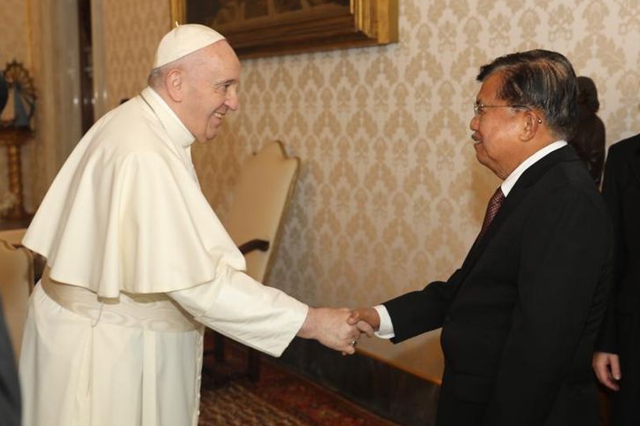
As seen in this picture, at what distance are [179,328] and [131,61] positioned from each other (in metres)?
5.24

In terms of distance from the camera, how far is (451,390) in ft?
7.38

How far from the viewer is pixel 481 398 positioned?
2156 millimetres

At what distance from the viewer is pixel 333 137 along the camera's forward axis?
4848 mm

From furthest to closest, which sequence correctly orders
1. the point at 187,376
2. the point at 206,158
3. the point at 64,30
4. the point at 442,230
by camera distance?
the point at 64,30
the point at 206,158
the point at 442,230
the point at 187,376

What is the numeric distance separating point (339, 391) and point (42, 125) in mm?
5894

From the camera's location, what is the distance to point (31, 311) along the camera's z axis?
253cm

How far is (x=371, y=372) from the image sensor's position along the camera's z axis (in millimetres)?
4515

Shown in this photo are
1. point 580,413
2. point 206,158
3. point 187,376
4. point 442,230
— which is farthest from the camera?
point 206,158

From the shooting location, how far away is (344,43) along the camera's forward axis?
14.6 feet

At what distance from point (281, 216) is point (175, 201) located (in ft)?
8.38

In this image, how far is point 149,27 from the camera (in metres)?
6.82

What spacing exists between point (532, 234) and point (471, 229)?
1981 mm

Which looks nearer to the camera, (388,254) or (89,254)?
(89,254)

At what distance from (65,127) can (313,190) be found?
4766 millimetres

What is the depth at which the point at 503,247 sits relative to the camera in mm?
2079

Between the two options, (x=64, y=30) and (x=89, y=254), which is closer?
(x=89, y=254)

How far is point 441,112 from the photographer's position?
406cm

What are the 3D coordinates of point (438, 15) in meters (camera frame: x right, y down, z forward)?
(0.65, -1.08, 4.03)

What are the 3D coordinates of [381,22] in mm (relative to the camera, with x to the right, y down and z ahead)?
(351, -1097, 4227)

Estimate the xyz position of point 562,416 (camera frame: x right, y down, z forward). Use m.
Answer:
(0.69, 0.58, 2.09)

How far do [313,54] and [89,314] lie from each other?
117 inches

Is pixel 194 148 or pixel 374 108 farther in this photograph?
pixel 194 148
